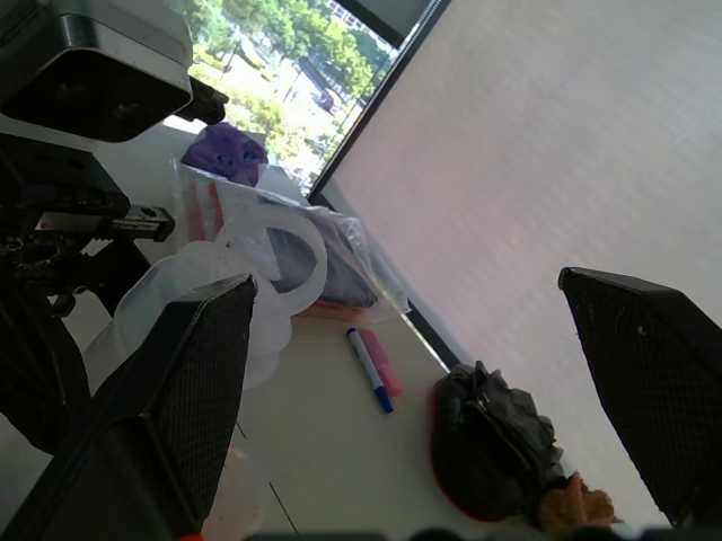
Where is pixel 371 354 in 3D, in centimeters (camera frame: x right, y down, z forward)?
(2.1, 10.7, 56.5)

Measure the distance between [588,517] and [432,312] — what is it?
423mm

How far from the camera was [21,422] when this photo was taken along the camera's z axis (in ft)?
0.38

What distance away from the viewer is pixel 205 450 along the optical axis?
7.2cm

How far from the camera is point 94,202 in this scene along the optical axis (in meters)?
0.15

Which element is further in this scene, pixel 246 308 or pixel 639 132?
pixel 639 132

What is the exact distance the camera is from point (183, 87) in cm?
13.3

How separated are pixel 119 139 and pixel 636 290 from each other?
0.503ft

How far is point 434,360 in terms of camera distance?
70.4 centimetres

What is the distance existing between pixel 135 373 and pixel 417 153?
0.83 meters

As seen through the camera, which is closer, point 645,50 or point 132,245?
point 132,245

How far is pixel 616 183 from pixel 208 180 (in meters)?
0.59

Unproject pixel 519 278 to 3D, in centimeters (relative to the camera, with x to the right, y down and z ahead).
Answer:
(28.2, 1.4, 75.8)

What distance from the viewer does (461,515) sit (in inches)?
19.10

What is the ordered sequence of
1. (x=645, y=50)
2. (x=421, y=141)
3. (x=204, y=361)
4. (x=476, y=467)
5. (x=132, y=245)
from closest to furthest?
1. (x=204, y=361)
2. (x=132, y=245)
3. (x=476, y=467)
4. (x=645, y=50)
5. (x=421, y=141)

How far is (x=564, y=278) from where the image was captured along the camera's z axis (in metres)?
0.10

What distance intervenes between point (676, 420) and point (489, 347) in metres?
0.77

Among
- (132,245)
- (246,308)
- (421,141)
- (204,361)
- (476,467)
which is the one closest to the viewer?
(204,361)

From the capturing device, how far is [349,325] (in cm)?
62.6

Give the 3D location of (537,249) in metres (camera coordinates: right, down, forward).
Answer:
(0.305, -0.036, 0.737)

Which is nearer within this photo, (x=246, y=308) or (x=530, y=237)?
(x=246, y=308)

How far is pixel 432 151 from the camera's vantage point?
83.0 centimetres

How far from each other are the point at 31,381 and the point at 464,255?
2.475 ft
